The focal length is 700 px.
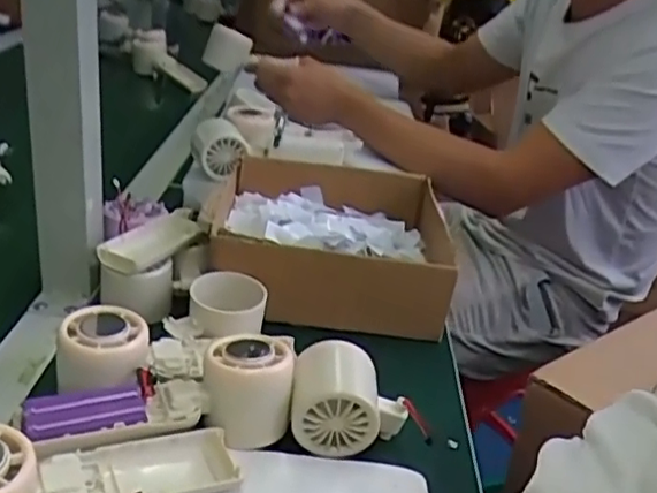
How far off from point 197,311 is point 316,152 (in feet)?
0.960

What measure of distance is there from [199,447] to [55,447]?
8.1 centimetres

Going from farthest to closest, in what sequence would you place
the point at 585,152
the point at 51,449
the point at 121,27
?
the point at 121,27, the point at 585,152, the point at 51,449

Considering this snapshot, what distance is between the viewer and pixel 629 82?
790 millimetres

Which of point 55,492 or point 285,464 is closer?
point 55,492

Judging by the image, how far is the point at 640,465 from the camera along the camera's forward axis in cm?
31.6

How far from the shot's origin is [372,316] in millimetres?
556

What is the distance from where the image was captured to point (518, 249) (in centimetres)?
100.9

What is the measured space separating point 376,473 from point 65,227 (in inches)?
11.94

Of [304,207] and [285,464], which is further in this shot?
[304,207]

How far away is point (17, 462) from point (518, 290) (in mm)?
808

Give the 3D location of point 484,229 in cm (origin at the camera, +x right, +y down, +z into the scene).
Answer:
(23.9, -2.5, 107.2)

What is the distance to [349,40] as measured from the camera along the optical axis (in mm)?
1174

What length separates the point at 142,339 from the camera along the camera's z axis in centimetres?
45.7

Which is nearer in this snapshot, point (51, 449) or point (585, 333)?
point (51, 449)

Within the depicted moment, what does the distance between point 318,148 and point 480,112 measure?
0.896m

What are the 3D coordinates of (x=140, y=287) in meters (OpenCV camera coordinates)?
(-0.144, 0.031, 0.537)

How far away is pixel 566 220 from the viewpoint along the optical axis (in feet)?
3.099

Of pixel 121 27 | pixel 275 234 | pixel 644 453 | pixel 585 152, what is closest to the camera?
pixel 644 453

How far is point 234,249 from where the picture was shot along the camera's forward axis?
53.6 cm

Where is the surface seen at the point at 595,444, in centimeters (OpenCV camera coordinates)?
(12.5, 9.3, 32.9)

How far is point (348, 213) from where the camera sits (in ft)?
2.289

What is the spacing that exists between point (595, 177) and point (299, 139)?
1.237ft
